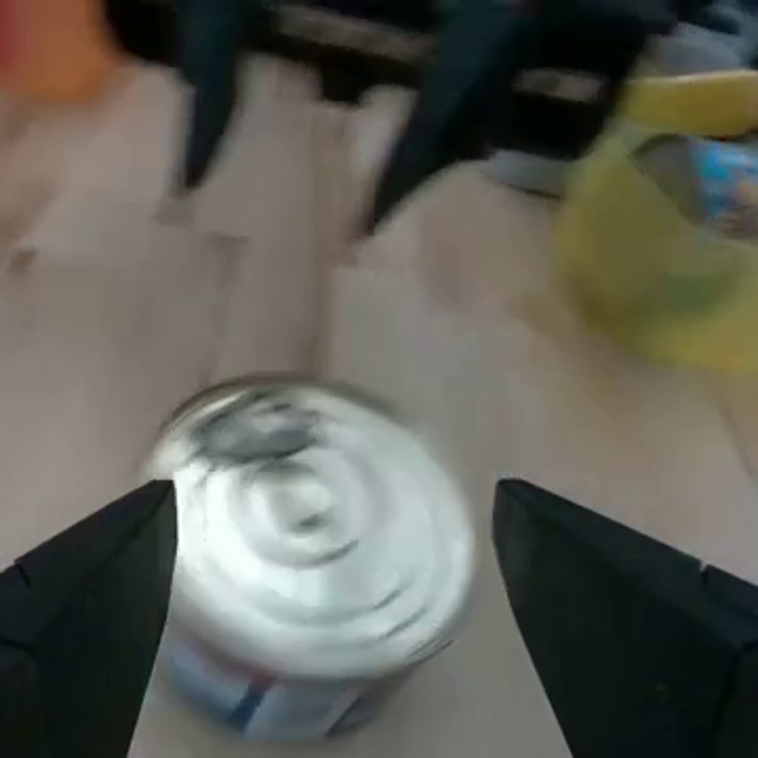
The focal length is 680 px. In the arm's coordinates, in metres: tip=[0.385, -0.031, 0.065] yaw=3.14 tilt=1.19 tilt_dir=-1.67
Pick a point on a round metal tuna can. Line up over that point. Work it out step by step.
Round metal tuna can: pixel (327, 533)
Spot straight below the gripper: (281, 635)
Offset right in the image ≈ 0.011 m
Offset up in the image ≈ 0.026 m
Image right, in the arm's axes = (cos(yaw), sin(yaw)) = (cos(3.14), sin(3.14)) = (-1.000, 0.002)
Image up, in the arm's axes = (-sin(yaw), cos(yaw)) = (-0.002, -1.000)
Move = offset right × image right + offset up × image up = 0.011 × (-1.000, 0.002) + 0.026 × (-0.002, -1.000) = (-0.011, -0.026) m
New position = tip + move = (0.385, -0.031) + (-0.011, -0.026) = (0.374, -0.057) m
Distance to move = √((-0.011)² + (-0.026)²) = 0.028 m
Lined up before the move (within 0.02 m)? 0.028 ≥ 0.02, so no
